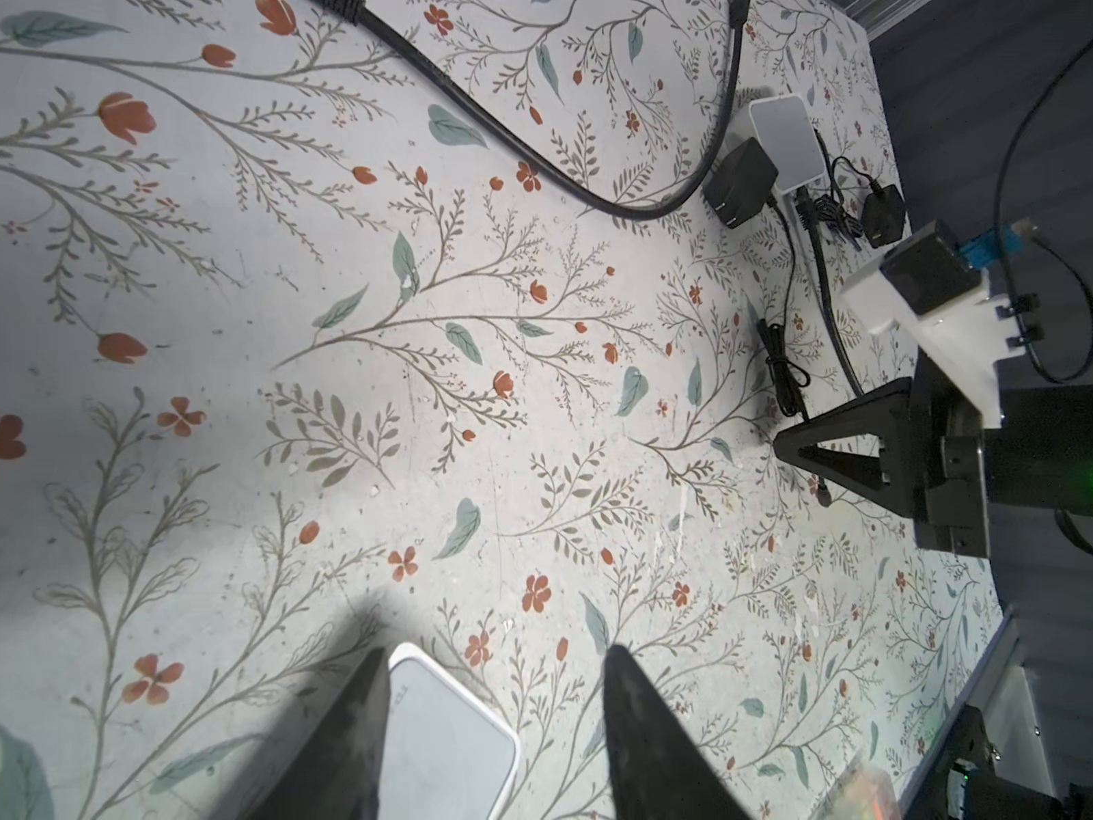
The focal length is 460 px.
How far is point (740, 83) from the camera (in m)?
0.39
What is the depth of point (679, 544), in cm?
27.3
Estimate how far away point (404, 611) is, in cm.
18.3
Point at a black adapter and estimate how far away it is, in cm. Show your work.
Pixel: (738, 186)
Edges: (710, 207), (772, 162)
Apparent span = sqrt((772 - 710)^2 + (207 - 162)^2) = 77 px
Actual span ≈ 5.8 cm
Distance from the camera = focal length * actual span / apparent span = 460 * 5.8 / 77 = 34.6 cm
